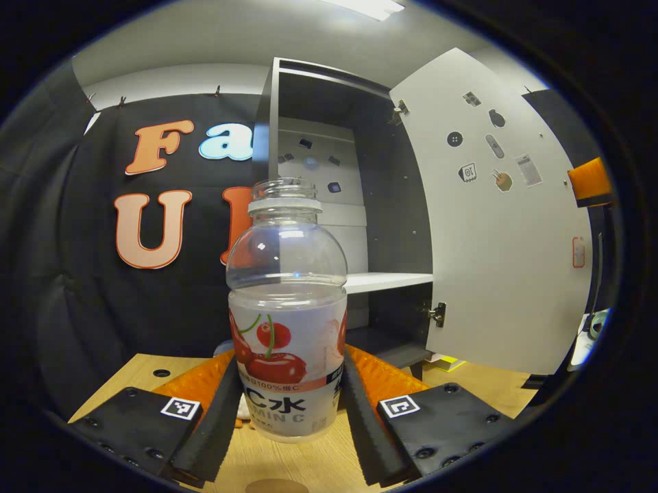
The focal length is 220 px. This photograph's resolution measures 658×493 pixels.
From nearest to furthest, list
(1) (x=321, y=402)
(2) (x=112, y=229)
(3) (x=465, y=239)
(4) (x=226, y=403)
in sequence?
(4) (x=226, y=403) < (1) (x=321, y=402) < (3) (x=465, y=239) < (2) (x=112, y=229)

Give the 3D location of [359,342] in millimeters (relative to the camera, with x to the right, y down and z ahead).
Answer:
(85, 267, 497)

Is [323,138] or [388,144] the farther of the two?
[323,138]

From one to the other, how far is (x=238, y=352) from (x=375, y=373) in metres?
0.07

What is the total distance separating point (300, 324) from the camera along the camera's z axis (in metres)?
0.08

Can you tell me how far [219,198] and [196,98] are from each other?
2.161ft

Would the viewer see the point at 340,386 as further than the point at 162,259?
No

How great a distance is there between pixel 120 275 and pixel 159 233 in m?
0.23

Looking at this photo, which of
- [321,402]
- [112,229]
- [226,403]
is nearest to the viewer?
[226,403]

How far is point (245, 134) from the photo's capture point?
2.430ft

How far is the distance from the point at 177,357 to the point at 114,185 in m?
0.78

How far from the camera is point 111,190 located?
1.603 ft

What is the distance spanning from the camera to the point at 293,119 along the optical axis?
26.25 inches

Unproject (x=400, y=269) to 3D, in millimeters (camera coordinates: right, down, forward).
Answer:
(196, 69, 569)

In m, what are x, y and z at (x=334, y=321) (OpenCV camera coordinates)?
(0.003, 0.039, 0.095)

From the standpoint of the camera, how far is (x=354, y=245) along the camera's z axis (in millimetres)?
690

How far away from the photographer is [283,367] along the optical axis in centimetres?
8.3

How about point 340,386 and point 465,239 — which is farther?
point 465,239

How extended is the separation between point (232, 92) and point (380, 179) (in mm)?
888

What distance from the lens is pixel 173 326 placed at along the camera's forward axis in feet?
1.82

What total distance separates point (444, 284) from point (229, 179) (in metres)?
0.75

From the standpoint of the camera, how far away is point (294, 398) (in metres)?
0.09

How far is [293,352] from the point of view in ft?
0.27
